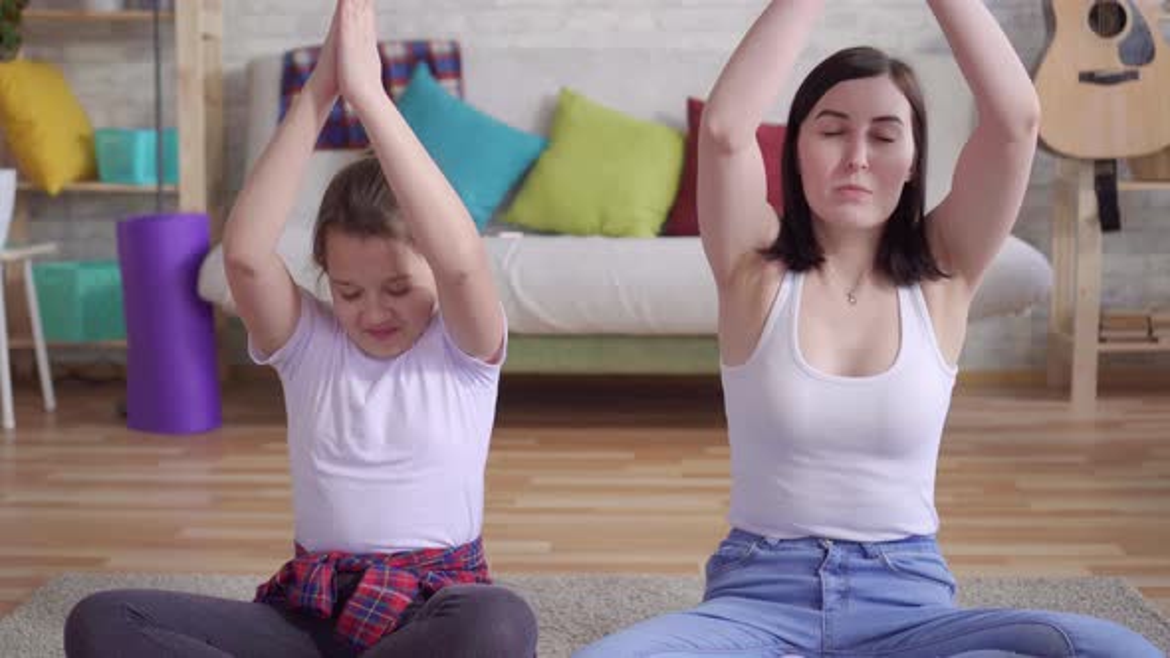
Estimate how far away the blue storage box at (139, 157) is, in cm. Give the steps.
Opposite edges: (95, 156), (177, 156)
Actual size ≈ 22.9 cm
Size in pixels = 177 - 95 = 82 px
Focal length ≈ 1380 px
Distance from the camera = focal length * actual size / size in pixels = 1380 * 22.9 / 82 = 385.4 cm
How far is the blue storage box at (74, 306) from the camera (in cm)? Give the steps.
Opposite edges: (38, 300), (122, 300)
Actual size ≈ 23.1 cm
Size in pixels = 122 - 38 = 84 px
Distance from the camera = focal length * actual size / size in pixels = 1380 * 23.1 / 84 = 379.5 cm
